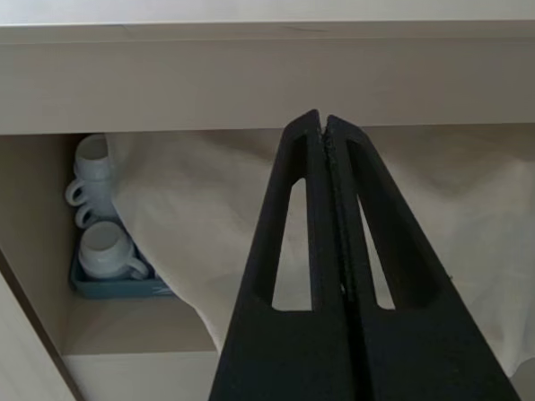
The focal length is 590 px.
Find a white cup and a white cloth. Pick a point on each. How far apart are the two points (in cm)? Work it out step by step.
White cup: pixel (110, 262), depth ≈ 76.3 cm
White cloth: pixel (533, 195), depth ≈ 69.6 cm
Difference in the image plane ≈ 53.1 cm
Depth difference = 76.3 - 69.6 = 6.7 cm
Total distance = √(difference in the image plane² + depth difference²) = √(53.1² + 6.7²) = 53.5 cm
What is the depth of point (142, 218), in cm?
71.9
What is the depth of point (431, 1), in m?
0.419
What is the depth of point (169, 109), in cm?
45.4
